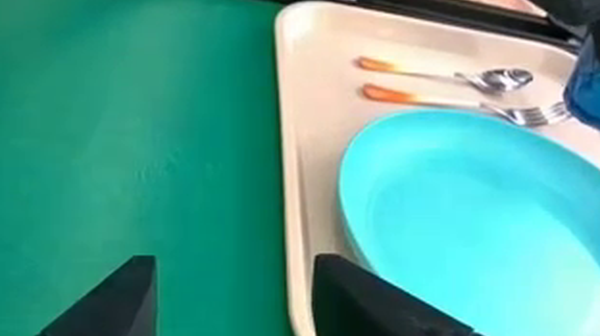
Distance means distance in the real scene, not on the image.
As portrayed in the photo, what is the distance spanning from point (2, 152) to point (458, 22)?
52.4 cm

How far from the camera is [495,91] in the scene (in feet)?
2.13

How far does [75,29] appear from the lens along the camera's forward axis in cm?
55.1

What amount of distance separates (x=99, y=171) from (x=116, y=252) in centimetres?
7.4

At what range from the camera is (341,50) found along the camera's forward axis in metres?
0.64

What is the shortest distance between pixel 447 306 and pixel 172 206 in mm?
192

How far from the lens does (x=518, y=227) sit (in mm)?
505

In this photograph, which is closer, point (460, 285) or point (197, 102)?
point (460, 285)

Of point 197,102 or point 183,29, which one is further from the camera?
point 183,29

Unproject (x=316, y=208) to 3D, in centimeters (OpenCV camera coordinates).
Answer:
(1.0, 2.9, 46.6)

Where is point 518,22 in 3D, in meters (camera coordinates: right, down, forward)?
(0.245, -0.168, 0.775)

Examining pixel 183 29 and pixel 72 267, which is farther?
pixel 183 29

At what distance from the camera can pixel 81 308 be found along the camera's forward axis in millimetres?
78

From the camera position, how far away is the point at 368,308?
3.37 inches

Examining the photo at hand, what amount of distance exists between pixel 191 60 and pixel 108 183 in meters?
0.18

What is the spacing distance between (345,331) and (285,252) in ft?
1.10

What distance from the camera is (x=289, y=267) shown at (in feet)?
1.27

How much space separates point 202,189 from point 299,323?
0.13m

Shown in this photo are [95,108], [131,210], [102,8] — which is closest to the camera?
[131,210]

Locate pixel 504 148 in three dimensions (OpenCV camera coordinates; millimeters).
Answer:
(164, -15, 548)

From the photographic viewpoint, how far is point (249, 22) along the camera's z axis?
638 mm

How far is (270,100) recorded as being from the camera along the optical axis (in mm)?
549

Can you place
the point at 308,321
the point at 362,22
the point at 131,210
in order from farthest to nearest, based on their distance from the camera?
the point at 362,22 → the point at 131,210 → the point at 308,321
